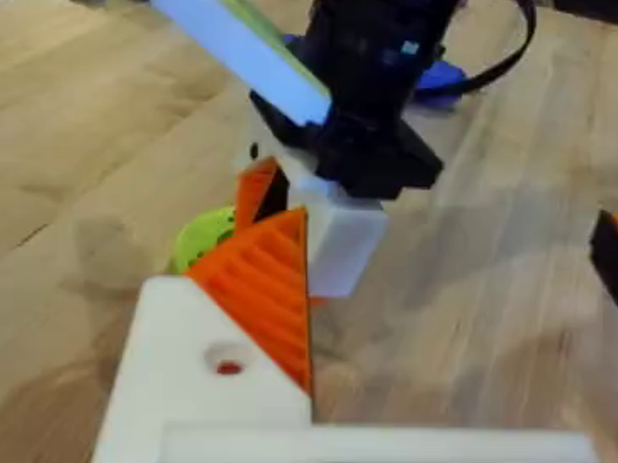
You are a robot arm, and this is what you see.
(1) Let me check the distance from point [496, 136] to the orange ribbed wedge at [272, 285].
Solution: around 50 centimeters
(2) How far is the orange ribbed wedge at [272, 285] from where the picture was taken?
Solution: around 13 centimeters
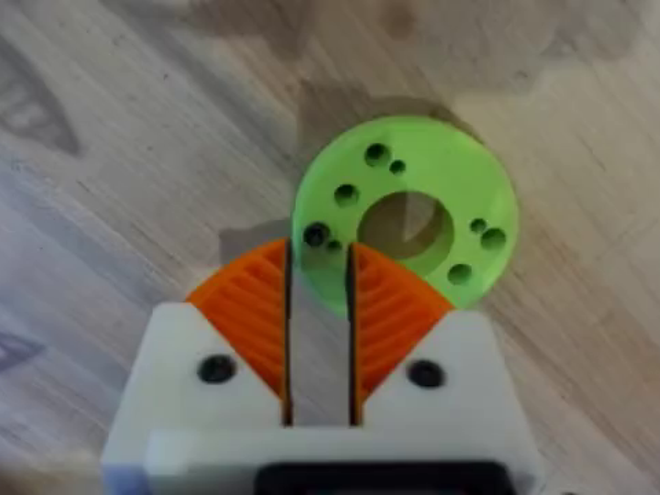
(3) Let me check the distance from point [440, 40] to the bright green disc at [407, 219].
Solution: around 7 centimeters
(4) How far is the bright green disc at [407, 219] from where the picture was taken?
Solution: around 22 centimeters
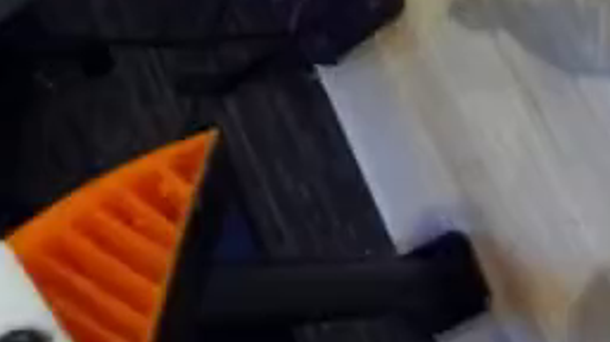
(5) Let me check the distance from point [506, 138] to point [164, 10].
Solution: around 128 centimeters
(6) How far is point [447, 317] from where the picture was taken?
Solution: around 44 centimeters
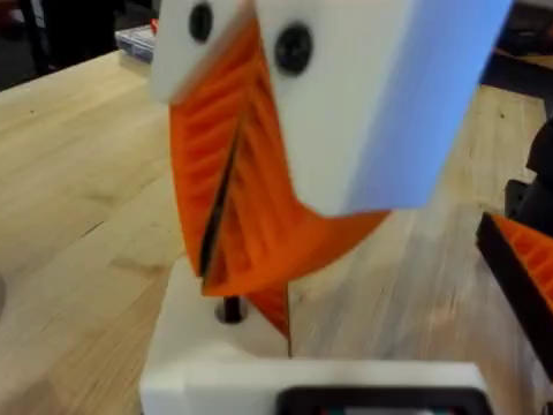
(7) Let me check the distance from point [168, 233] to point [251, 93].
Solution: around 31 centimeters
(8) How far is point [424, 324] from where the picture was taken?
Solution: around 36 centimeters
